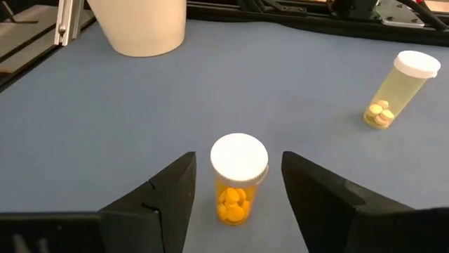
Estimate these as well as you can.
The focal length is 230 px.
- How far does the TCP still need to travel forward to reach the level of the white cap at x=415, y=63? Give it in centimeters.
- 7.4 centimeters
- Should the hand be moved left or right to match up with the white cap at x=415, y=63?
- Right
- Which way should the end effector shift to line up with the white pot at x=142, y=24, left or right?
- Left
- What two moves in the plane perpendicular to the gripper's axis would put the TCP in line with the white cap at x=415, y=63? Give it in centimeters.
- 12.7 centimeters to the right; 4.1 centimeters up
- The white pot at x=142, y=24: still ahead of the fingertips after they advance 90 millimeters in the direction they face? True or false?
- True
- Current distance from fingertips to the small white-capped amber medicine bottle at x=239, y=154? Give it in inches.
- 0.3 inches
